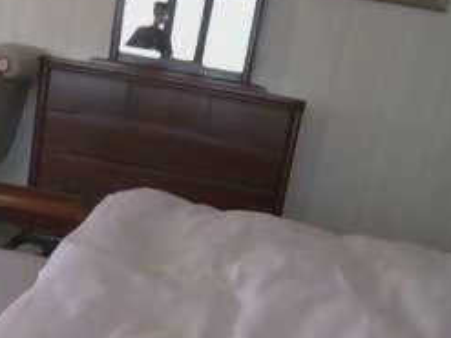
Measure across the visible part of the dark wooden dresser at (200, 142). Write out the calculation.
Actual span ~ 112.3 cm
Endpoints: (35, 122), (292, 153)
Apparent span = sqrt((292 - 35)**2 + (153 - 122)**2) = 259 px
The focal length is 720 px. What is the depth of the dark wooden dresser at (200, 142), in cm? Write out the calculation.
Depth = focal length * actual span / apparent span = 720 * 112.3 / 259 = 312.2 cm
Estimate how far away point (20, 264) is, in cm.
160.1
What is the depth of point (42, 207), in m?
1.727
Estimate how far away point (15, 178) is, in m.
3.626
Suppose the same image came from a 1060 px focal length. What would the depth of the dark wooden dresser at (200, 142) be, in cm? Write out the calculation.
Depth = focal length * actual span / apparent span = 1060 * 112.3 / 259 = 459.6 cm
